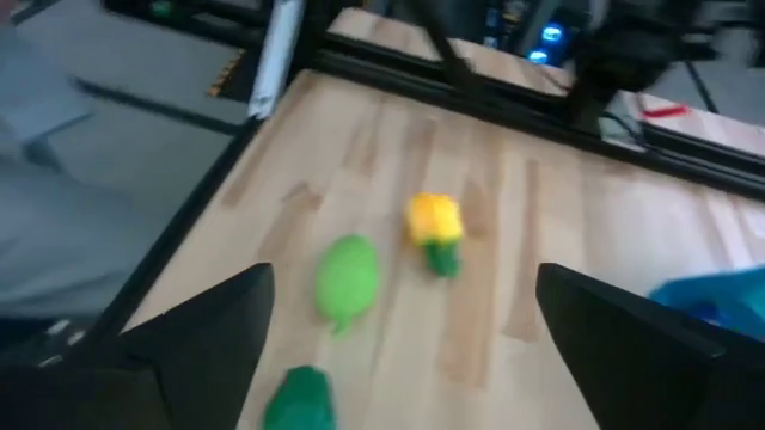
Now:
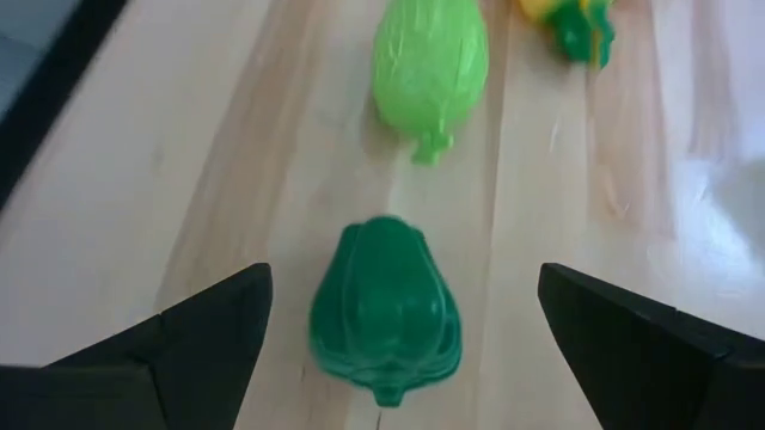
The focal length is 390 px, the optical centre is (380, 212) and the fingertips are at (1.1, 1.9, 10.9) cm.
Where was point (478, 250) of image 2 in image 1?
[364, 387]
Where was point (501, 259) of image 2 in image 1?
[377, 395]
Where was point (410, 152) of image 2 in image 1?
[330, 328]
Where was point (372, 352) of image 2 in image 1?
out of view
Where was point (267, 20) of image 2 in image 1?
[266, 239]
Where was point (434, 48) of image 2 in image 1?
[344, 278]
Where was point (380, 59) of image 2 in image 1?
[319, 278]
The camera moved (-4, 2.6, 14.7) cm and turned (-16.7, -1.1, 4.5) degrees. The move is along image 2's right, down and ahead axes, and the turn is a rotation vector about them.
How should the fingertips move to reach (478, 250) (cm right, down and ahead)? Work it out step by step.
Match in image 1: (364, 387)
Lens distortion: small
With the camera's turn undone = (364, 387) rotated by (16.7, 1.1, -4.5) degrees = (381, 264)
Shift in x = 381 − 478 = -97 px
Pixels from centre = 381 − 380 = 1 px
Depth = (focal length × move right − pixels from centre × move ahead) / shift = (390 × (-4) − 1 × 14.7) / (-97) = (-1560 − 14.7) / (-97) = -1574.7 / (-97) = 16.2 cm
Right of the camera = (x − centre x) × depth / focal length = (478 − 380) × 16.2 / 390 = 4.1 cm
Down from the camera = (y − centre y) × depth / focal length = (250 − 212) × 16.2 / 390 = 1.6 cm
From the fingertips = (right, down, depth) − fingertips = (4.1, 1.6, 16.2) − (1.1, 1.9, 10.9) = (3.0, -0.3, 5.3) cm
Between the fingers? no
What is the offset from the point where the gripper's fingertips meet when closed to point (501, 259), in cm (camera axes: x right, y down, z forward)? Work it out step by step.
Match in image 1: (377, 395)
Lens distortion: small
With the camera's turn undone = (377, 395) rotated by (16.7, 1.1, -4.5) degrees = (393, 269)
Shift in x = 393 − 501 = -108 px
Pixels from centre = 393 − 380 = 13 px
Depth = (focal length × move right − pixels from centre × move ahead) / shift = (390 × (-4) − 13 × 14.7) / (-108) = (-1560 − 191.1) / (-108) = -1751.1 / (-108) = 16.2 cm
Right of the camera = (x − centre x) × depth / focal length = (501 − 380) × 16.2 / 390 = 5.0 cm
Down from the camera = (y − centre y) × depth / focal length = (259 − 212) × 16.2 / 390 = 2.0 cm
From the fingertips = (right, down, depth) − fingertips = (5.0, 2.0, 16.2) − (1.1, 1.9, 10.9) = (3.9, 0.1, 5.3) cm
Between the fingers? no
